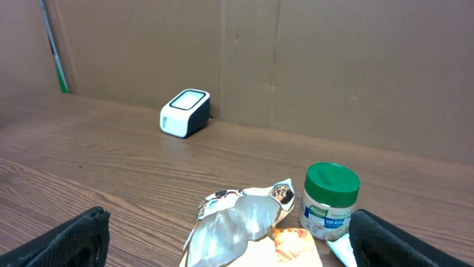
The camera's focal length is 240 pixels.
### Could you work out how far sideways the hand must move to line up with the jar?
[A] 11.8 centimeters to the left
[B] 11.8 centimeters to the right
[B] 11.8 centimeters to the right

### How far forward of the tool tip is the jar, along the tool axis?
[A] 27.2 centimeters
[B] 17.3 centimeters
[B] 17.3 centimeters

